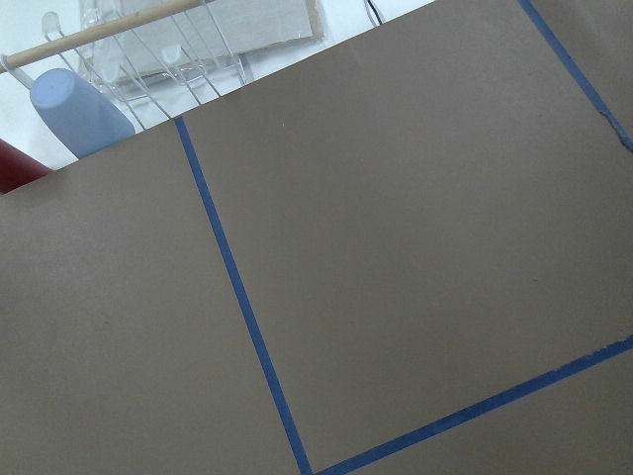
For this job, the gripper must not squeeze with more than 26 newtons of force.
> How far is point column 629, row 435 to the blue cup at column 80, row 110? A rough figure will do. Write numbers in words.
twenty-four inches
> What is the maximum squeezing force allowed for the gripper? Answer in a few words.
26 newtons
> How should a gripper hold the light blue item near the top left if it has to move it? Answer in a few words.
Gently, around its sides
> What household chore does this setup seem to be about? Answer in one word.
Dishes
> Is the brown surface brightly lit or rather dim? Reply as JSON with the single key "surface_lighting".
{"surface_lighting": "dim"}
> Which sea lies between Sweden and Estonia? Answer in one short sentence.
The Baltic Sea lies between Sweden and Estonia.
